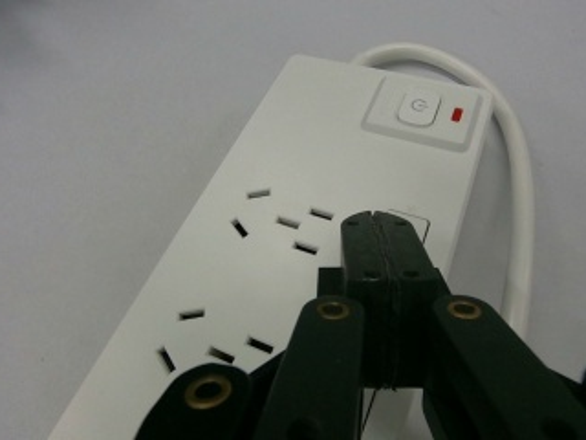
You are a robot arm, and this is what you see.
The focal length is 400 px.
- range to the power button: 0.143 m
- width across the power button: 0.012 m
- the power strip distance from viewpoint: 0.142 m
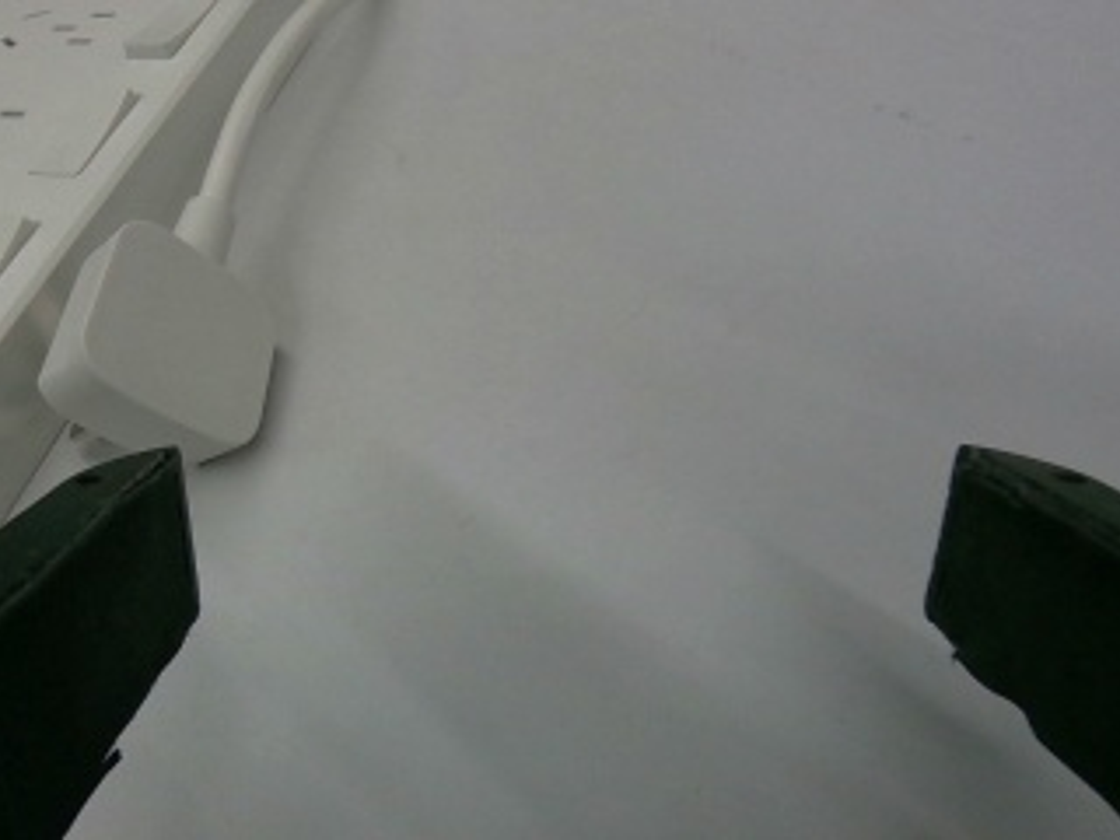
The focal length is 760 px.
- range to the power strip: 0.175 m
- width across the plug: 0.036 m
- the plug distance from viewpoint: 0.130 m
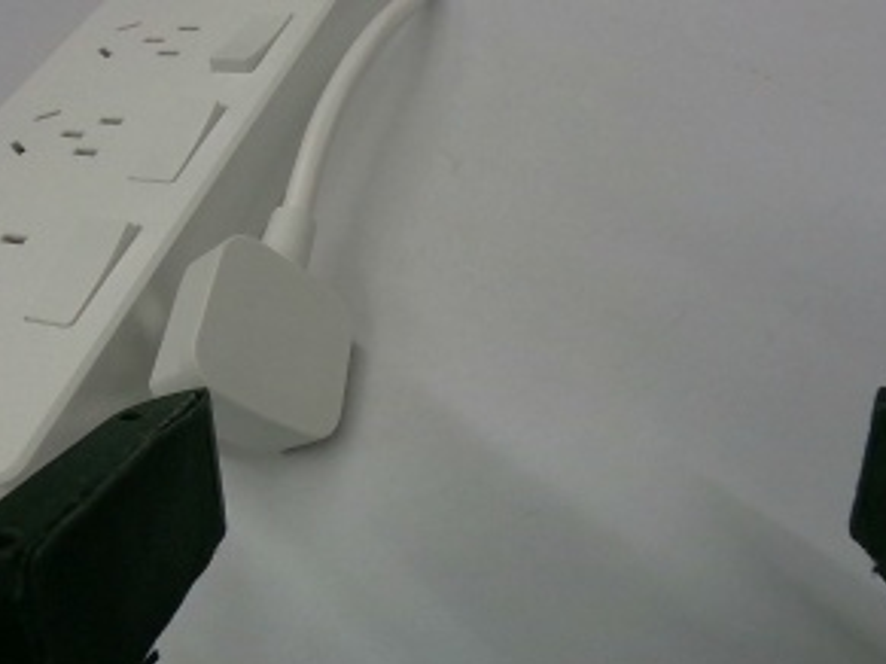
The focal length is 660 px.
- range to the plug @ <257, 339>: 0.127 m
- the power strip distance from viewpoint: 0.148 m
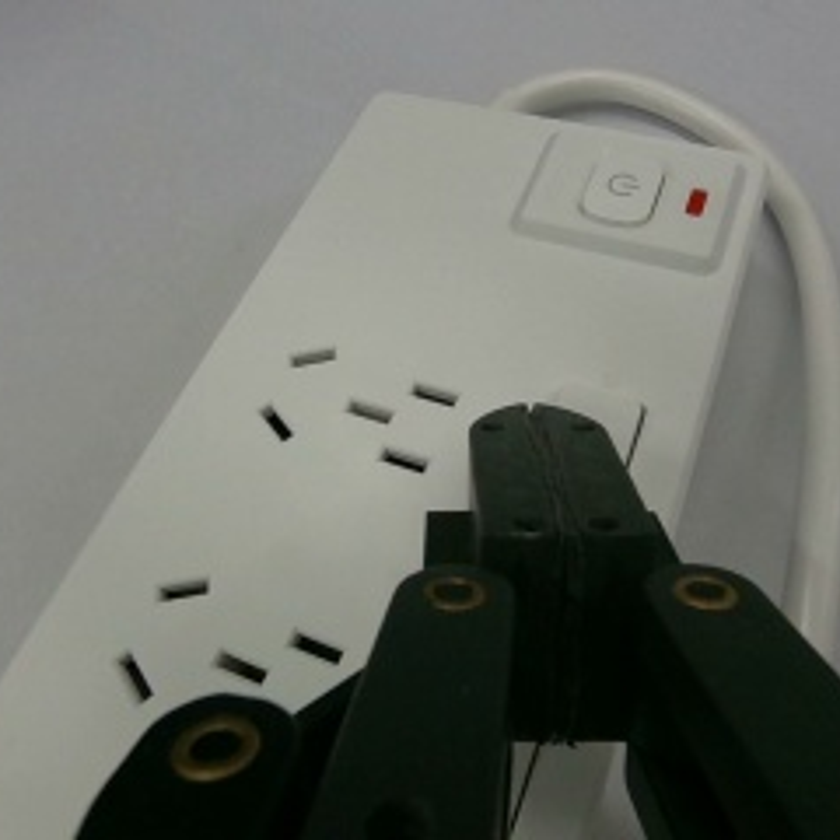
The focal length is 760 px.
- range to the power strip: 0.139 m
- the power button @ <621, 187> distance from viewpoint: 0.142 m
